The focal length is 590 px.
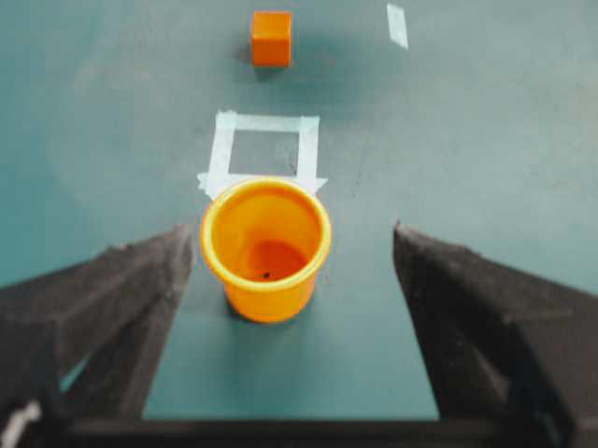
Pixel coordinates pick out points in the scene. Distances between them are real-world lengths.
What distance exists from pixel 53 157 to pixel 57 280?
28.3cm

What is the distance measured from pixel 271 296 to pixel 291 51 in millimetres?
209

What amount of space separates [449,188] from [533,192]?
0.163ft

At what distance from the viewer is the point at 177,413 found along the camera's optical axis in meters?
0.280

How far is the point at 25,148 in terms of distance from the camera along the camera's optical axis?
1.192 ft

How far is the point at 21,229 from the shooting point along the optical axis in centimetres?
33.3

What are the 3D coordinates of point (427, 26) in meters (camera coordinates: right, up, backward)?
(0.100, 0.139, -0.427)

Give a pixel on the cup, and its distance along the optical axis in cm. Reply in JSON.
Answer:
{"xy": [266, 246], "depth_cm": 32.3}

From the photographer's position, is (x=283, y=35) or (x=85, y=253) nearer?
(x=85, y=253)

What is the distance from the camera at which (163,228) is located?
334mm

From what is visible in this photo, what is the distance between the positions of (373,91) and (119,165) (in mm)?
170

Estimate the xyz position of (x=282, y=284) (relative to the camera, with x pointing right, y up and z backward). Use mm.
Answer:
(-2, -28, -259)

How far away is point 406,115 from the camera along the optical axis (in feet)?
1.250

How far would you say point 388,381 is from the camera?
28.9 cm

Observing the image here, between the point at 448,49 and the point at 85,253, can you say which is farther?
the point at 448,49

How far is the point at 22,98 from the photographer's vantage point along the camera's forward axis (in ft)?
1.267

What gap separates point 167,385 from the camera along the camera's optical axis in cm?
28.7

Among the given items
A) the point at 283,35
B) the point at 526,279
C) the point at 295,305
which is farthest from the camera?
the point at 283,35
